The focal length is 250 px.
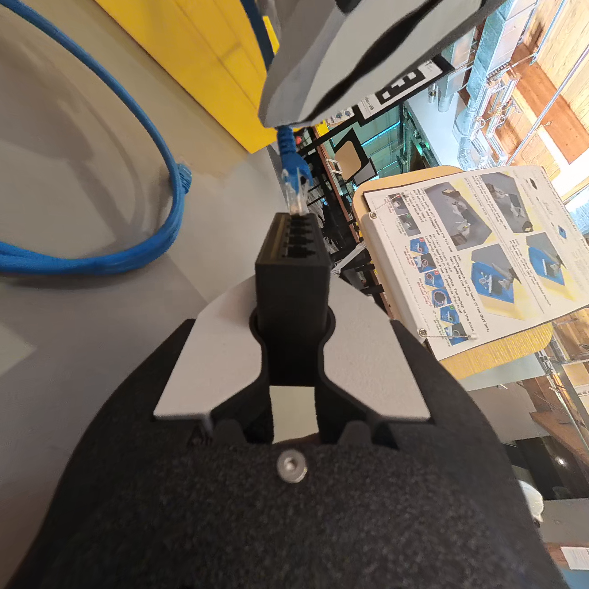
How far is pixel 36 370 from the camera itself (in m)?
0.09

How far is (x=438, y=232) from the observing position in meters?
0.40

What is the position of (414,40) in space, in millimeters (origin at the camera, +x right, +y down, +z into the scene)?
(48, -101, 98)

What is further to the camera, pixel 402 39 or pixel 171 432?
pixel 402 39

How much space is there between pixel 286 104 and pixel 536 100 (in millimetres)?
5003

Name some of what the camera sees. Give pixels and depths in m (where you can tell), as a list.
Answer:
- black switch (291, 255)
- instruction sheet (478, 255): 0.400 m

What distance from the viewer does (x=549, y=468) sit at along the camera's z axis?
492.0 centimetres

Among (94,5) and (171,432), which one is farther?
(94,5)

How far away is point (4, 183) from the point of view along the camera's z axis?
0.10 m

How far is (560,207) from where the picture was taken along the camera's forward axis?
0.49 metres

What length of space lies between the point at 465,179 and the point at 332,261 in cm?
150.4

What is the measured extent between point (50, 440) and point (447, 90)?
5.98 metres

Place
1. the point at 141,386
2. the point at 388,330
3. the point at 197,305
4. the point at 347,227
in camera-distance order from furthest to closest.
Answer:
the point at 347,227, the point at 197,305, the point at 388,330, the point at 141,386

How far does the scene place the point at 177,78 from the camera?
25.9 centimetres

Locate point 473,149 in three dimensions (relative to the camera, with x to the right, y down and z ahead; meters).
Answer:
(3.085, -2.503, 4.266)

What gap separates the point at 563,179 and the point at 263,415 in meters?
4.27

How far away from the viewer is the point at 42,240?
104 mm

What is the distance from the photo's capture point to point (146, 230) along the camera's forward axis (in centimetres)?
15.4
